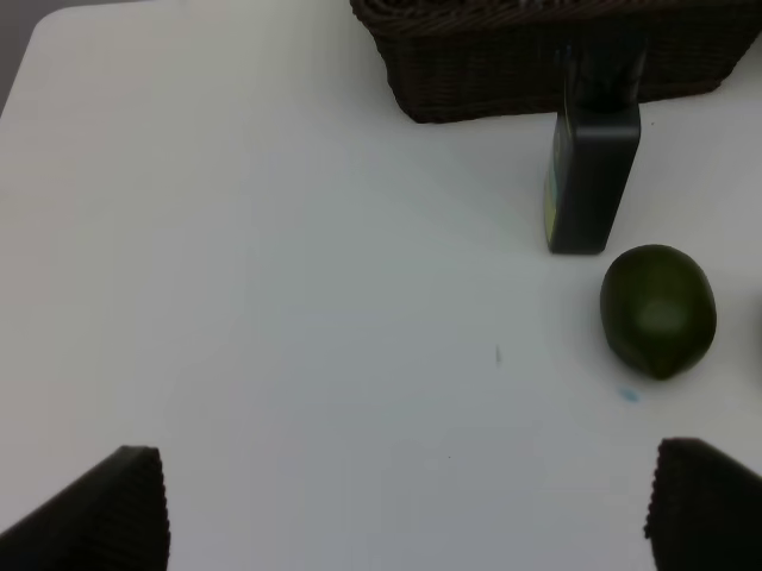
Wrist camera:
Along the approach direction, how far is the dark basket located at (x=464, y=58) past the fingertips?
37.8 centimetres
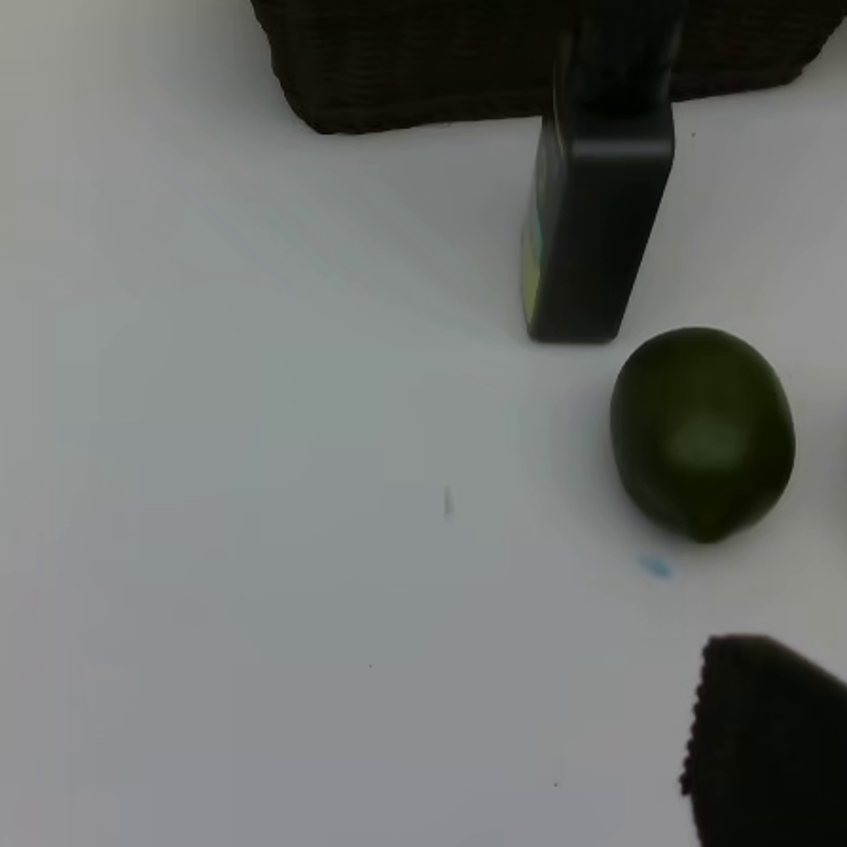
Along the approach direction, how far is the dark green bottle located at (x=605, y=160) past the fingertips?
26.6 centimetres
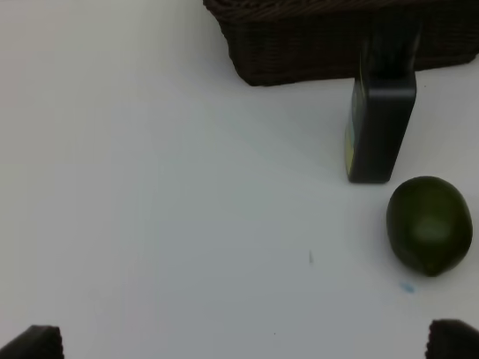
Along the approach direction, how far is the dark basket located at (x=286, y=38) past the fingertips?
37.8 centimetres
